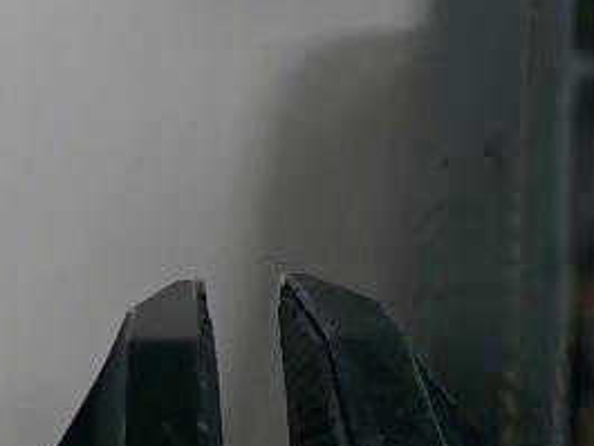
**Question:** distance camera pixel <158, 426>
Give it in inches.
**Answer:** Estimated at 3 inches.

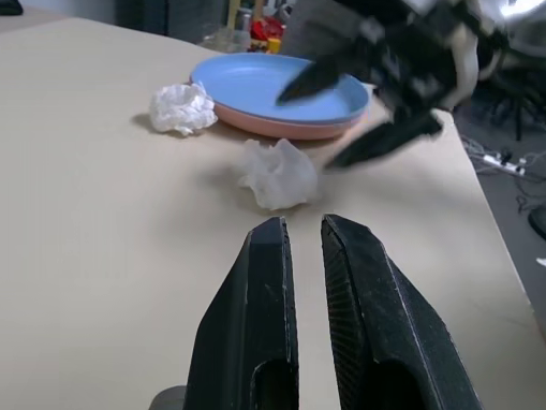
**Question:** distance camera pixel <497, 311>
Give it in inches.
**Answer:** Estimated at 10 inches.

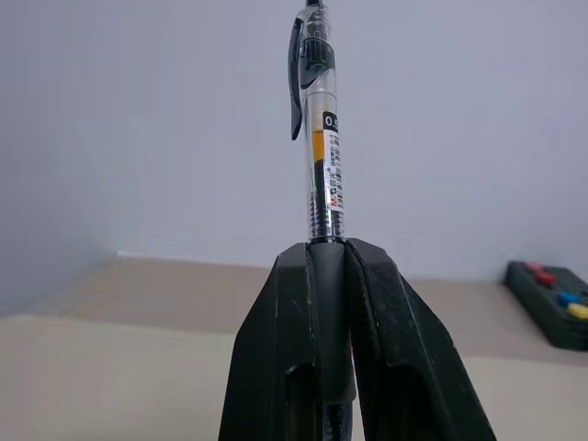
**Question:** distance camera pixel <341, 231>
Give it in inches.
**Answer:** Estimated at 4 inches.

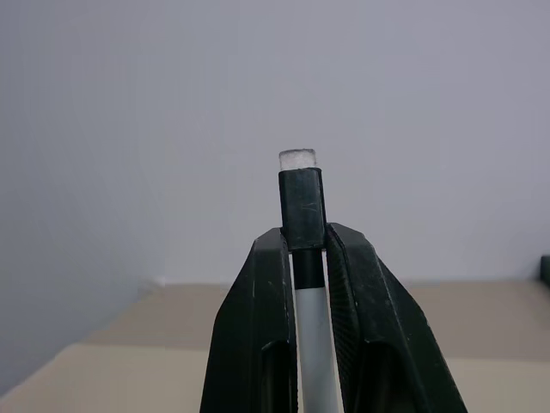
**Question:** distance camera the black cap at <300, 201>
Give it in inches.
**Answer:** Estimated at 4 inches.

